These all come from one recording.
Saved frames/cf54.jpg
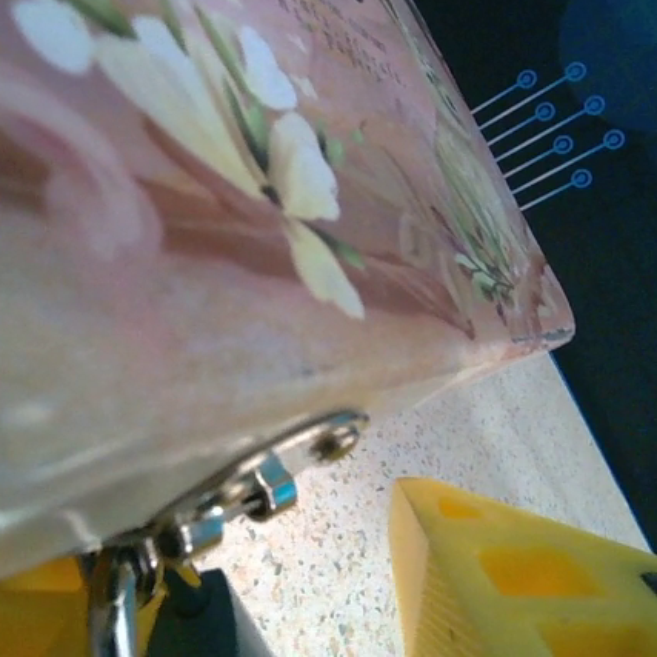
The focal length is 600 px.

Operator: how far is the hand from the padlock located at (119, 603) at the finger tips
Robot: 3.9 cm
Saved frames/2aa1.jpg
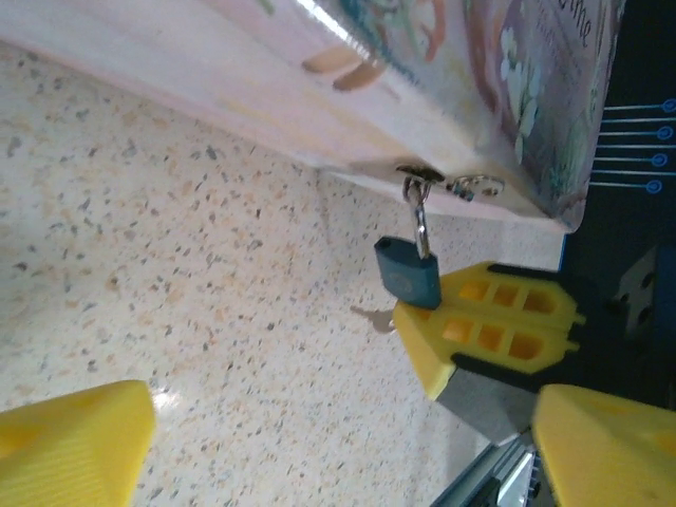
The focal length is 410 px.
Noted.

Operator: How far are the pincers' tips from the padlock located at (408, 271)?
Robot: 6.6 cm
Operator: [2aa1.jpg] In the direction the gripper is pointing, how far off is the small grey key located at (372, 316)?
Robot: 12.3 cm
